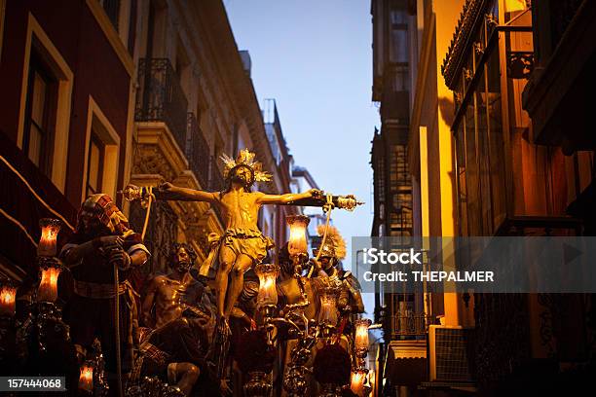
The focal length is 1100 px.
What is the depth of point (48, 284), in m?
9.77
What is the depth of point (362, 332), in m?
12.78
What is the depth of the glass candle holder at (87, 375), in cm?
980.5
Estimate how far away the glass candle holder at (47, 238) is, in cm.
1007.0
